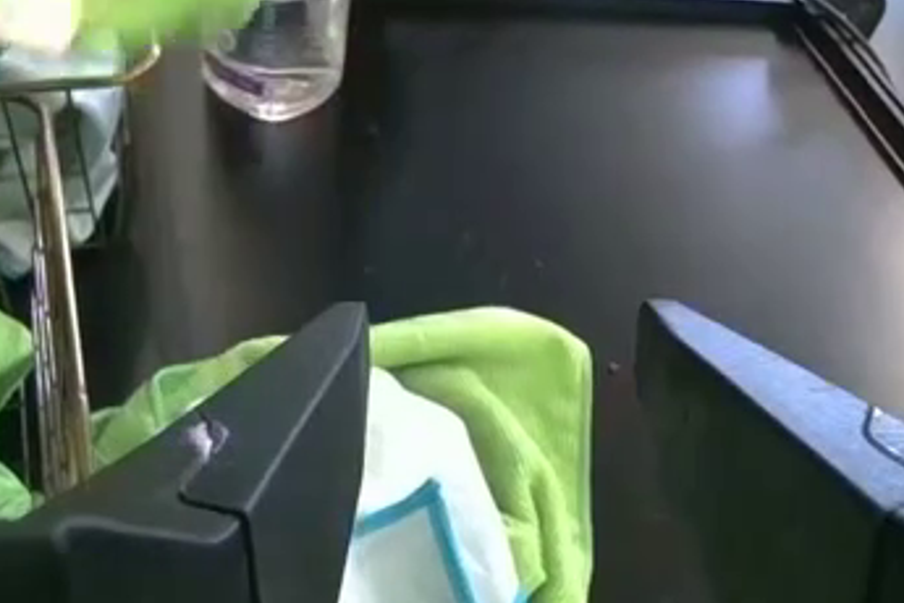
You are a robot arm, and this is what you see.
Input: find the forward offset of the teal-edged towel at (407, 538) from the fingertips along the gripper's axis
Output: Looks like 14.1 cm.
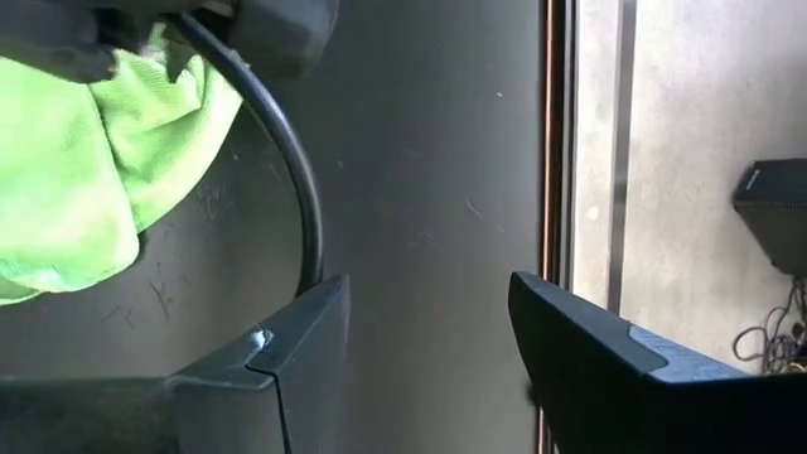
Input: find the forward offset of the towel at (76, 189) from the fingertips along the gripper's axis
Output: Looks like 15.1 cm.
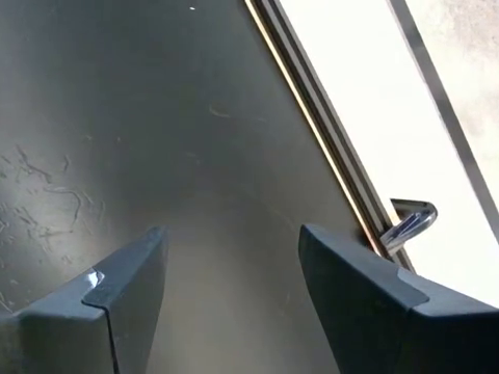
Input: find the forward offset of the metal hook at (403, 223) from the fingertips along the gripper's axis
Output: Looks like 24.0 cm.
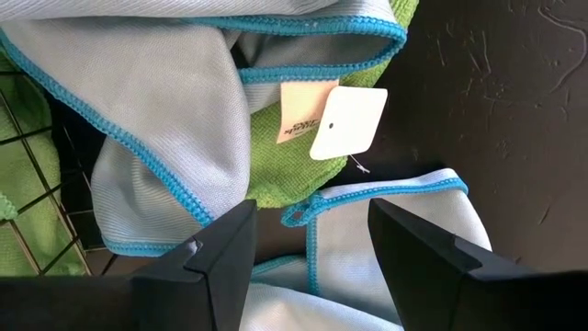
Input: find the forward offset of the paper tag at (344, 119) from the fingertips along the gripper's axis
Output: Looks like 4.2 cm.
